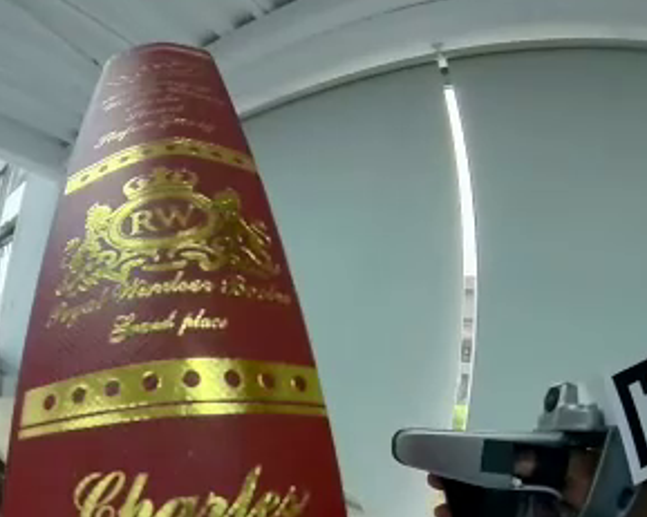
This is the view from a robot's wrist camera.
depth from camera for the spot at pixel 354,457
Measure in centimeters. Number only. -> 123
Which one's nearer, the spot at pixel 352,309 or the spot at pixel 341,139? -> spot at pixel 352,309
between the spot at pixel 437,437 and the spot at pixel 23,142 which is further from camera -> spot at pixel 23,142
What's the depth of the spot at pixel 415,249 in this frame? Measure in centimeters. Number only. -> 143
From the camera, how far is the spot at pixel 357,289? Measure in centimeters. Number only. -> 146
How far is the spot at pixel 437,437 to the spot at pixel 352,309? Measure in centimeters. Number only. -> 124
